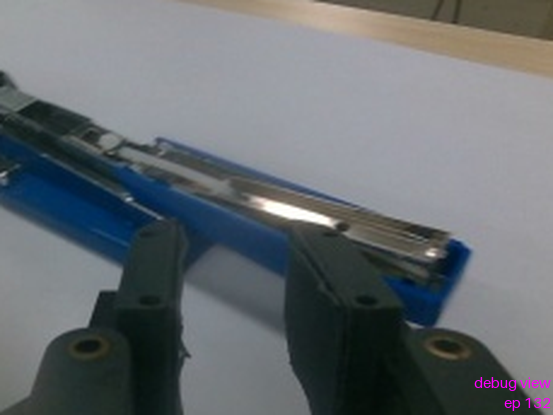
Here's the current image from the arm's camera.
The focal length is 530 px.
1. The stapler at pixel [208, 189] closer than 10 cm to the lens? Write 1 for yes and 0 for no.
0
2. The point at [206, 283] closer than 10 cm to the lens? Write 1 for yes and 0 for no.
0
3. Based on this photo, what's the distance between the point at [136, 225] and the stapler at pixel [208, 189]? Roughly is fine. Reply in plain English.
Approximately 3 cm.
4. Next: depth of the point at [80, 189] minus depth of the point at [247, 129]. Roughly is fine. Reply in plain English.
Just about -6 cm.
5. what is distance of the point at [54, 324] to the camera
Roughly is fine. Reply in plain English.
That's 16 cm.
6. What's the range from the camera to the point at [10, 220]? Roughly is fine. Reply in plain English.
Close to 20 cm.
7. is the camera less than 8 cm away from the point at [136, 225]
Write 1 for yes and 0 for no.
0
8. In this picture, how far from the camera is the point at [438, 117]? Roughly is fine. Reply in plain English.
Approximately 27 cm.
